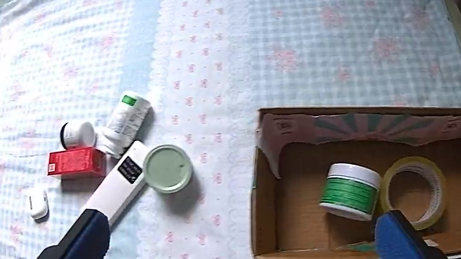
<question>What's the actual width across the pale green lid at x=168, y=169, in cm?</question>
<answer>About 7.0 centimetres</answer>
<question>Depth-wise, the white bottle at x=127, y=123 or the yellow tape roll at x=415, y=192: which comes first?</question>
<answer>The yellow tape roll</answer>
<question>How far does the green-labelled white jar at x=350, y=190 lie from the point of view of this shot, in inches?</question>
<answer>About 13.5 inches</answer>
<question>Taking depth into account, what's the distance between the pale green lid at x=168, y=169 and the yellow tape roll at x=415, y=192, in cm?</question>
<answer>About 34.6 centimetres</answer>
